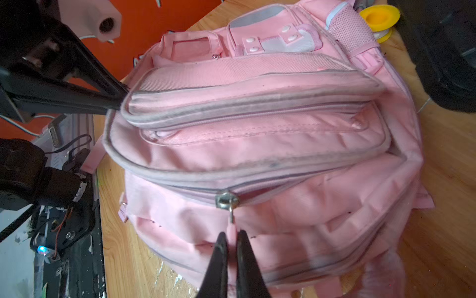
### Along the direction of approach, how far does the pale pink fabric backpack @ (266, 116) lie ahead of the tips in centimeters? Round it. Digits only.
5

### Tell me whether the pale pink fabric backpack is left or right of the end effector.
right

### Along the gripper frame's vertical axis, how far is the pale pink fabric backpack from where the gripper points in centimeters? Round it.
5 up

